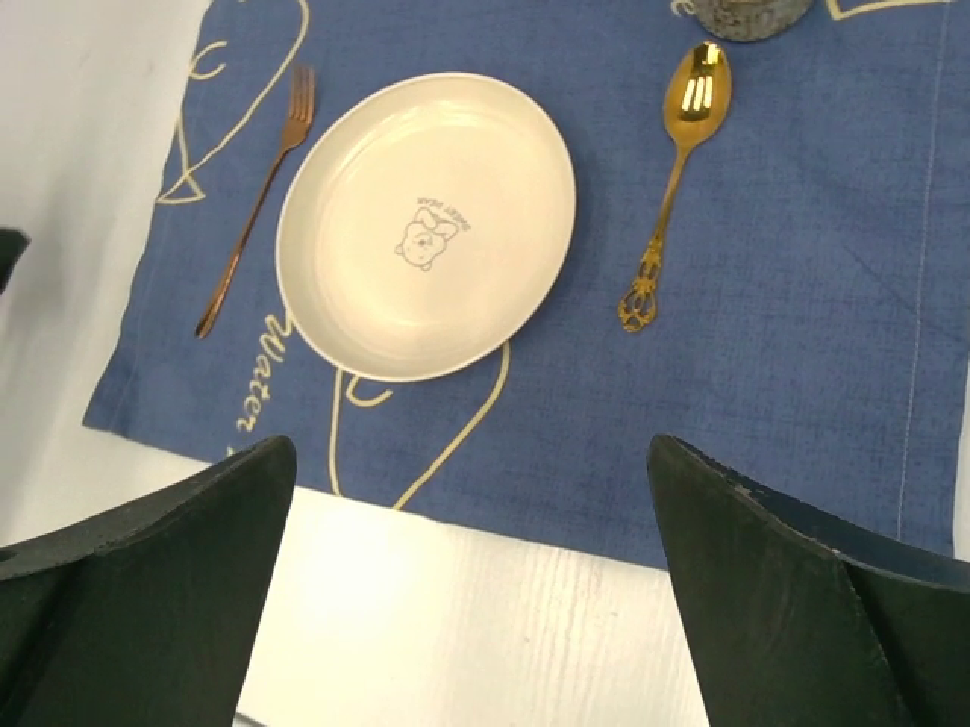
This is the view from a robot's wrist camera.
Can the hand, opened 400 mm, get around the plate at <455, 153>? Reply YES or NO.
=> YES
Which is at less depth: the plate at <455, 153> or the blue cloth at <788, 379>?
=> That's the blue cloth.
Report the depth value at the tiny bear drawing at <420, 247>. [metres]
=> 0.378 m, roughly.
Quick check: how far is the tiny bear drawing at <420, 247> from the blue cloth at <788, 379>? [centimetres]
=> Roughly 22.6 cm in a straight line.
